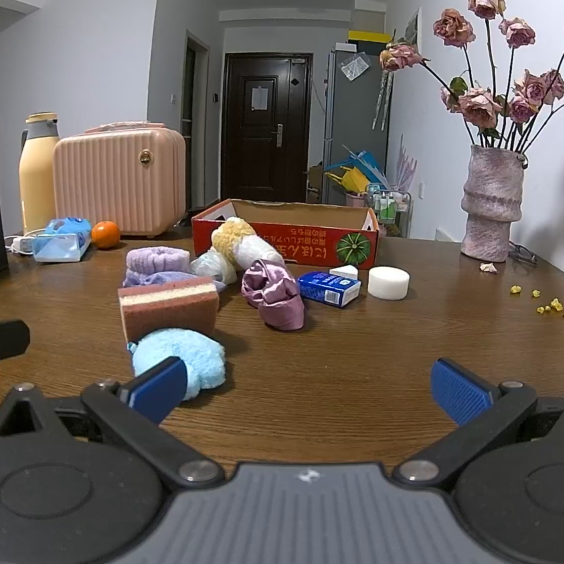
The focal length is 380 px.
With scissors working up from the picture's bottom, which of the pink vase or the white round sponge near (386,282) do they reach first? Answer: The white round sponge
To tow the pink ribbed case near (122,172) further from the centre of the photo, which side of it should the rope be tied to, right or left? Answer: Left
Suppose the pink vase stays put and the white round sponge gets nudged toward it. Seen from the camera, does the white round sponge slide left or right? Answer: Right
Suppose the white round sponge is to be moved into the pink vase's column of the photo. Is the needed shift toward the left? Answer: No
